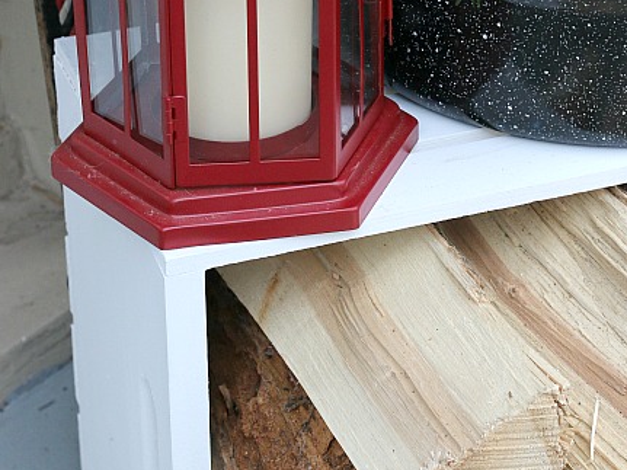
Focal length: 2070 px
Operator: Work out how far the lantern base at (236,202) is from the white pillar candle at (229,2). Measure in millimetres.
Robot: 102 mm
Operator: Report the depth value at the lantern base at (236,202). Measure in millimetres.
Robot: 1027 mm
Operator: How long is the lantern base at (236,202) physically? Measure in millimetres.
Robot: 162 mm
